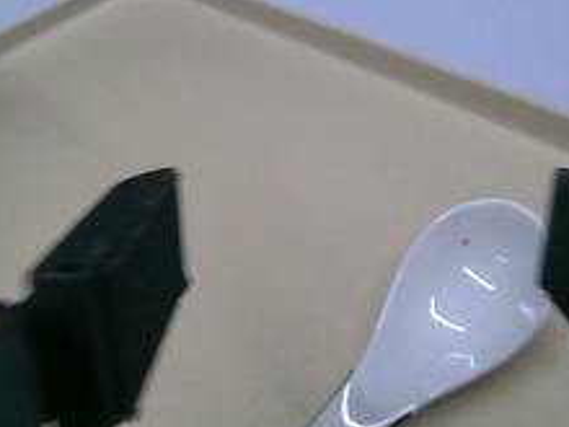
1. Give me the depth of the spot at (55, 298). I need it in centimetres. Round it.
About 7 centimetres from the camera.
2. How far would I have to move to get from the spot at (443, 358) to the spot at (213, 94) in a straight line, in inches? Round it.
About 7 inches apart.
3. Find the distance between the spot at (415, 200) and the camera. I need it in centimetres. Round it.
20 centimetres from the camera.
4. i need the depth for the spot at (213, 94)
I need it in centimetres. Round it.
Roughly 27 centimetres from the viewpoint.
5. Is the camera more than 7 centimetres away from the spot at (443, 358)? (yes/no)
Yes.
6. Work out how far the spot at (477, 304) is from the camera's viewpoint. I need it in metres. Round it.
I'd estimate 0.17 metres.
